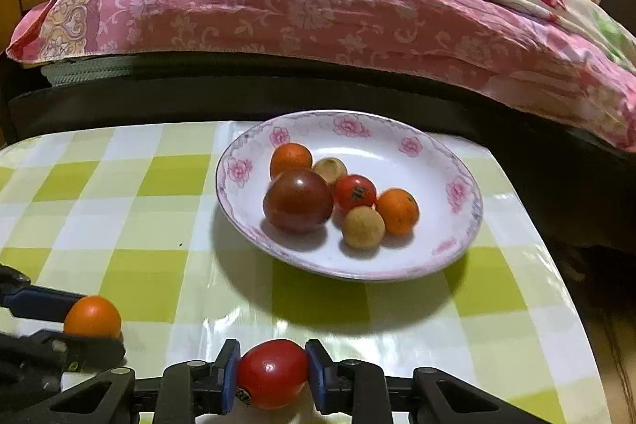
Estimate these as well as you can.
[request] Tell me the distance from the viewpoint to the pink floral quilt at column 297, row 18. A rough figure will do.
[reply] About 261 millimeters
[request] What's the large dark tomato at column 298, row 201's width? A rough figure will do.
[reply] About 42 millimeters
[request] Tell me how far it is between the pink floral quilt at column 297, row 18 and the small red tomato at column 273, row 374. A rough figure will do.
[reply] About 300 millimeters
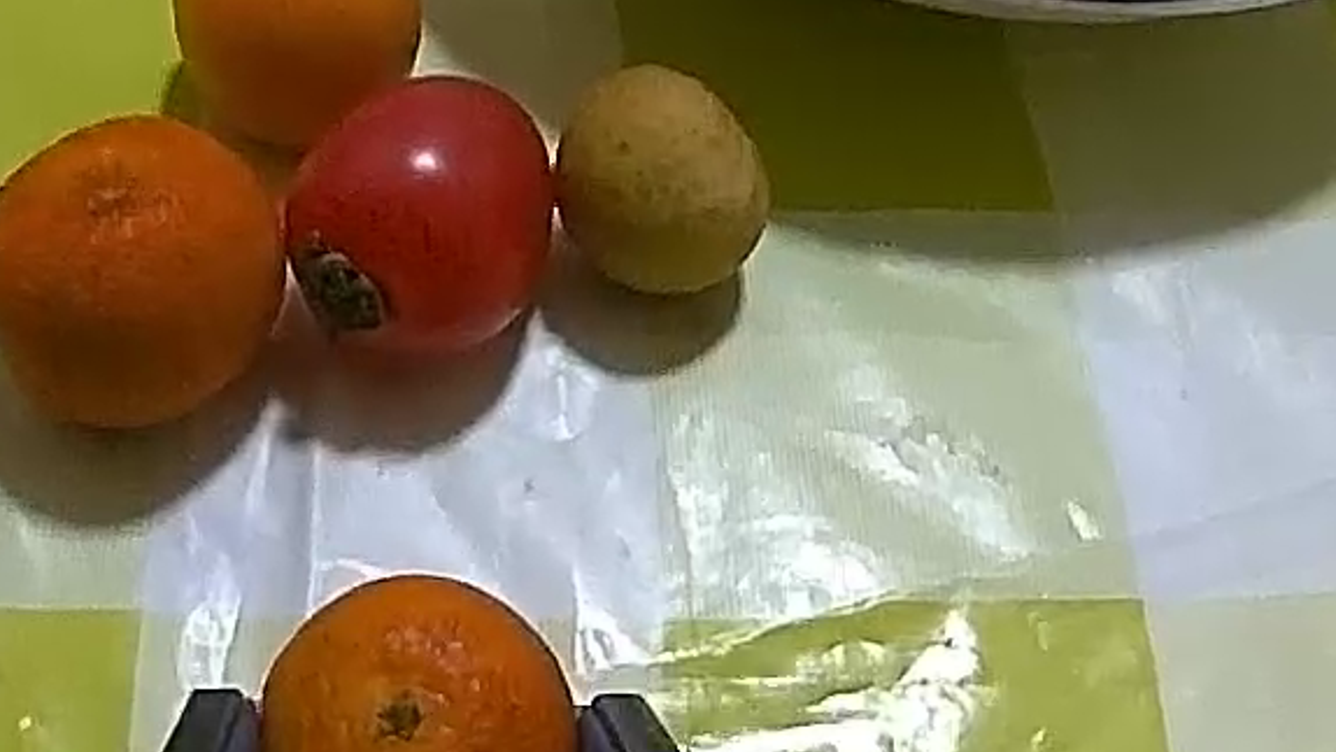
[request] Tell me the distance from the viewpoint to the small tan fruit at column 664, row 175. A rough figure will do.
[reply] About 190 millimeters
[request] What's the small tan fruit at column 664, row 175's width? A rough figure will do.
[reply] About 24 millimeters
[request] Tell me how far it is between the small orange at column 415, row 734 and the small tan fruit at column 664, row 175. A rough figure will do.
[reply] About 79 millimeters
